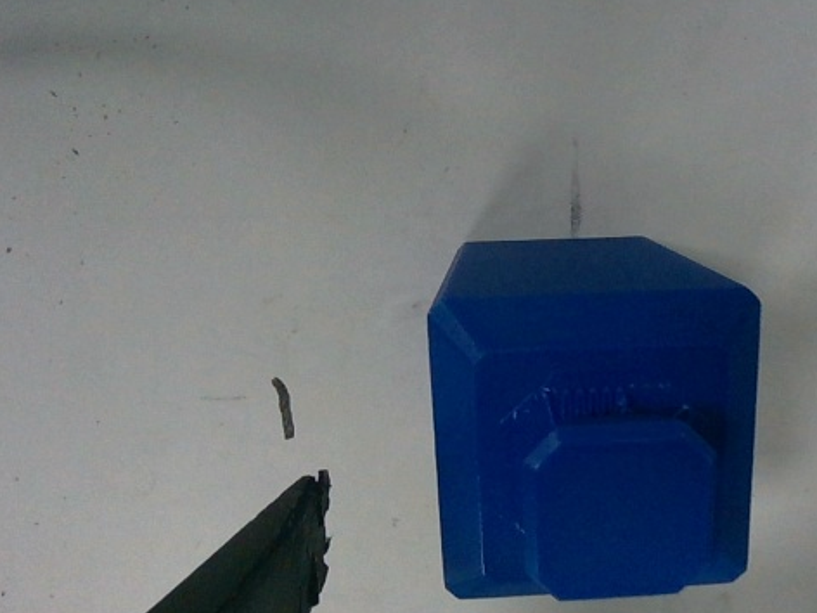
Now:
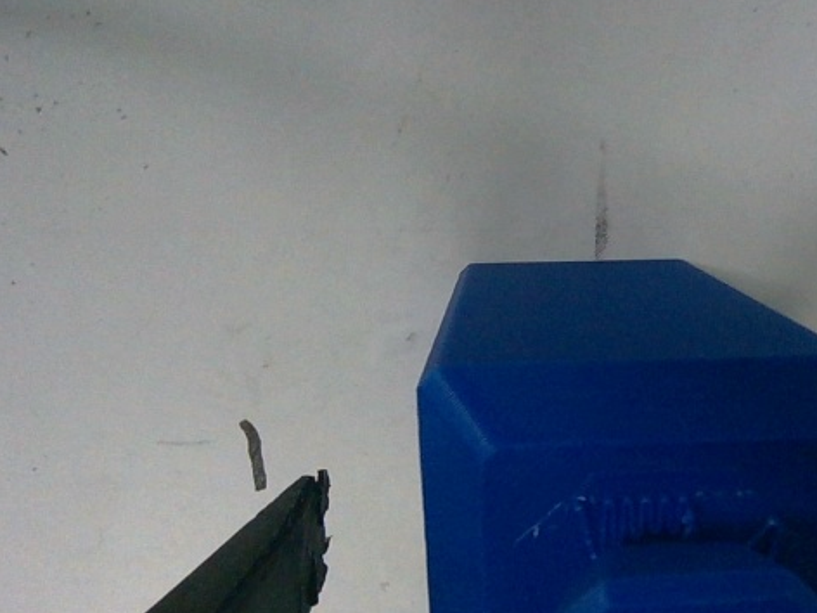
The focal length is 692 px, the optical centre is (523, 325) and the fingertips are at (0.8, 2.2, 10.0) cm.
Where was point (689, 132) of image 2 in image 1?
[648, 129]
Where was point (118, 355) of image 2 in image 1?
[168, 324]
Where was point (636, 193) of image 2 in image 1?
[604, 181]
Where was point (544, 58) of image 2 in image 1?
[524, 68]
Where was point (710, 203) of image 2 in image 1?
[667, 189]
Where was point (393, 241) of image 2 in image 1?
[400, 224]
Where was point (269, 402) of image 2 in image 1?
[296, 362]
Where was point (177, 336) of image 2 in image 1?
[218, 307]
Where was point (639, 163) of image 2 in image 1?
[606, 156]
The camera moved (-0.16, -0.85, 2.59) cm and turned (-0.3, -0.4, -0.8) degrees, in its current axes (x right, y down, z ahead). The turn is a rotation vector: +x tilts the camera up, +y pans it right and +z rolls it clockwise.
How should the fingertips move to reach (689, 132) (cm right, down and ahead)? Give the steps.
Same point in image 1: (648, 129)
Lens distortion: small
With the camera's turn undone = (648, 129) rotated by (0.3, 0.4, 0.8) degrees = (656, 127)
Shift in x = 656 − 689 = -33 px
Pixels from centre = 656 − 523 = 133 px
Depth = (focal length × move right − pixels from centre × move ahead) / shift = (692 × (-0.16) − 133 × 2.59) / (-33) = (-110.72 − 344.47) / (-33) = -455.19 / (-33) = 13.8 cm
Right of the camera = (x − centre x) × depth / focal length = (689 − 523) × 13.8 / 692 = 3.3 cm
Down from the camera = (y − centre y) × depth / focal length = (132 − 325) × 13.8 / 692 = -3.8 cm
From the fingertips = (right, down, depth) − fingertips = (3.3, -3.8, 13.8) − (0.8, 2.2, 10.0) = (2.5, -6.0, 3.8) cm
Would the fingertips close on that exact spot? no
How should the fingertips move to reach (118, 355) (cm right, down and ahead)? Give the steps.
Same point in image 1: (168, 324)
Lens distortion: small
With the camera's turn undone = (168, 324) rotated by (0.3, 0.4, 0.8) degrees = (174, 315)
Shift in x = 174 − 118 = 56 px
Pixels from centre = 174 − 523 = -349 px
Depth = (focal length × move right − pixels from centre × move ahead) / shift = (692 × (-0.16) − (-349) × 2.59) / 56 = (-110.72 − (-903.91)) / 56 = 793.19 / 56 = 14.2 cm
Right of the camera = (x − centre x) × depth / focal length = (118 − 523) × 14.2 / 692 = -8.3 cm
Down from the camera = (y − centre y) × depth / focal length = (355 − 325) × 14.2 / 692 = 0.6 cm
From the fingertips = (right, down, depth) − fingertips = (-8.3, 0.6, 14.2) − (0.8, 2.2, 10.0) = (-9.1, -1.6, 4.2) cm
Would the fingertips close on that exact spot? no
